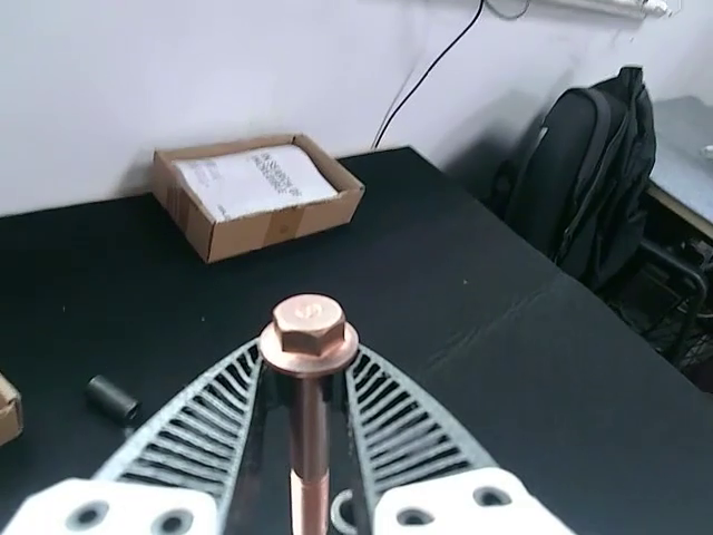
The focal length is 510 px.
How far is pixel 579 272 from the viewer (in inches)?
38.02

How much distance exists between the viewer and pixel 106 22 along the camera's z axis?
0.383 meters

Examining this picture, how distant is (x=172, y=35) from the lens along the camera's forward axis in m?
0.424

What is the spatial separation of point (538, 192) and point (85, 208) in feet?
2.204

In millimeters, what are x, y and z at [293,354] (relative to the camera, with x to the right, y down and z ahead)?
(-12, 21, 110)

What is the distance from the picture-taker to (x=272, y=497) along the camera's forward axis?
1.112 ft

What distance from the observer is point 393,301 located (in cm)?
52.9

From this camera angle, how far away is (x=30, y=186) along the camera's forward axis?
0.431 m

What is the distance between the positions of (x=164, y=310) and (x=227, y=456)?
0.353 metres

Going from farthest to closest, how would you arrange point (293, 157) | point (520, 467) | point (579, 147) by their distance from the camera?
point (579, 147)
point (293, 157)
point (520, 467)

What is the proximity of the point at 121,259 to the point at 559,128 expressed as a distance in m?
0.695

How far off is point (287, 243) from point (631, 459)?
397mm

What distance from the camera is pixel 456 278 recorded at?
601mm

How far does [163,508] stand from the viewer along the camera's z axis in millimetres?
69

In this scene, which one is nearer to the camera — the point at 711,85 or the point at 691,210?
the point at 691,210

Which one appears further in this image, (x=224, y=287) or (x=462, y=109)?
(x=462, y=109)

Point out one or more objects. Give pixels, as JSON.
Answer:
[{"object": "copper bolt", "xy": [310, 323]}]

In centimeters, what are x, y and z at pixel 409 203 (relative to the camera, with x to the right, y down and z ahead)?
(8.5, -7.7, 68.5)
